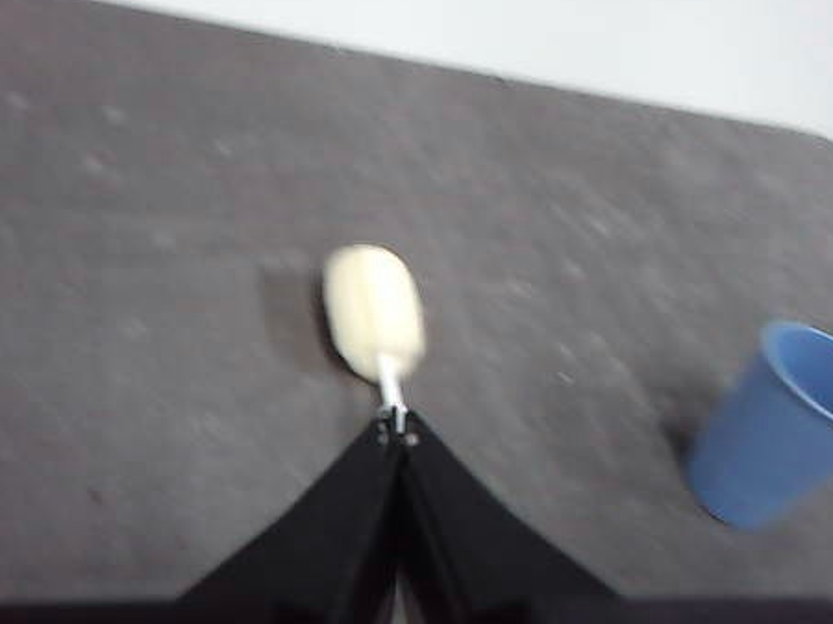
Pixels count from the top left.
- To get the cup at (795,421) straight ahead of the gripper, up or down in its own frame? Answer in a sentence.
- To aim directly at the cup at (795,421), the end effector must shift, in its own frame, down.
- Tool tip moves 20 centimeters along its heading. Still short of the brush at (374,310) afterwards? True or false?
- True.
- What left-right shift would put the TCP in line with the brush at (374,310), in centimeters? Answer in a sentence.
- Laterally, the brush at (374,310) lies away from the gripper tips by 1.2 centimeters left.
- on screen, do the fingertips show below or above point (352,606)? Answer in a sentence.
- In the camera image, the fingertips are above point (352,606).
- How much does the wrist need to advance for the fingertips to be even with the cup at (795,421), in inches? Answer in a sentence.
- The approach depth from the fingertips to the cup at (795,421) is about 10.5 inches.
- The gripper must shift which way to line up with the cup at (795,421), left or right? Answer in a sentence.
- With the gripper as reference, the cup at (795,421) sits to the right.
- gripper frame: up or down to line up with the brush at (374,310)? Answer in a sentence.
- In the gripper frame, pointing straight at the brush at (374,310) requires the gripper to move down.
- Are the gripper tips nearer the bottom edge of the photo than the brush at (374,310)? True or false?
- True.
